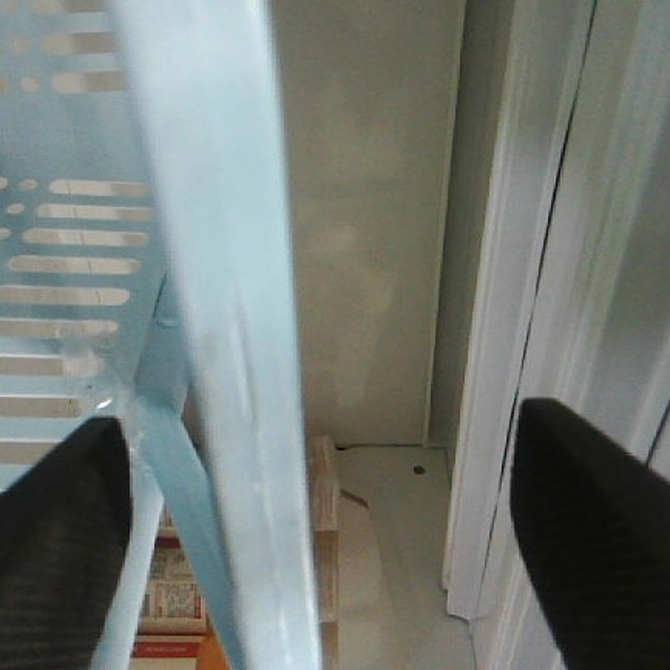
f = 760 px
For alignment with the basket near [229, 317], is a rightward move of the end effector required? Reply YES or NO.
NO
